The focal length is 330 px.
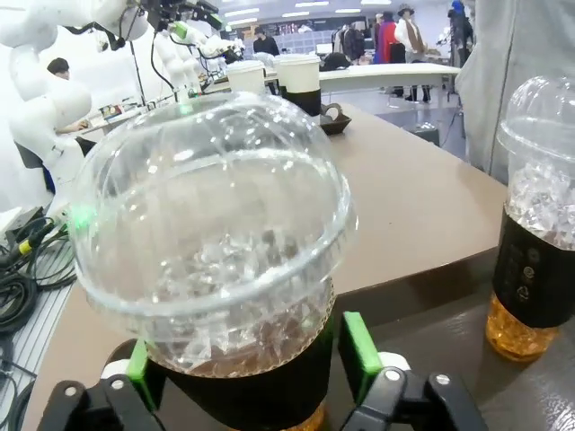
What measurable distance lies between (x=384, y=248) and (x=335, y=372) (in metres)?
0.154

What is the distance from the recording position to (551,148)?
11.4 cm

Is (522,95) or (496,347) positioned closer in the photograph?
(522,95)

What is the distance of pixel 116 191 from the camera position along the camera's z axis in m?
0.081

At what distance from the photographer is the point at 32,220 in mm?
813

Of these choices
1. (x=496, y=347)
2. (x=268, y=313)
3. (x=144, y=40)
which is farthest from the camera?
(x=144, y=40)

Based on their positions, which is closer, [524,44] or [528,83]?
[528,83]

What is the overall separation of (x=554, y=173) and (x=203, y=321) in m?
0.152

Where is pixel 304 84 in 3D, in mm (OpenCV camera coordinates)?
(40, -337, 743)

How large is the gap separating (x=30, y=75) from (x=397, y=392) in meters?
1.015

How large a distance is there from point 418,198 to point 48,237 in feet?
2.798

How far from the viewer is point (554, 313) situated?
0.136 meters

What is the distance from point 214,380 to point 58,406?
0.049 m

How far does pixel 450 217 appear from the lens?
1.139ft

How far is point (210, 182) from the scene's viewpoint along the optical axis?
3.22 inches

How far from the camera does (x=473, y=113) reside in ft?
1.494

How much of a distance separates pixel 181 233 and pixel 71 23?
94.6cm

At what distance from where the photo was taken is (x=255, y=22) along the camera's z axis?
4.840 metres

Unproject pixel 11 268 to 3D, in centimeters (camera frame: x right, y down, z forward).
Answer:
(-71.2, 11.5, 61.4)

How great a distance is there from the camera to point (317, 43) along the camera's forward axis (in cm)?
528.1

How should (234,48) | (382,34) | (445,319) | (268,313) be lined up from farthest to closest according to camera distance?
1. (382,34)
2. (234,48)
3. (445,319)
4. (268,313)

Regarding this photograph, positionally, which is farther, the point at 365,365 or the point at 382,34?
the point at 382,34

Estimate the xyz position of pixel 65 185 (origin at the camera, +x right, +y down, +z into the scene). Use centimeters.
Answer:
(-58.9, -10.0, 71.6)
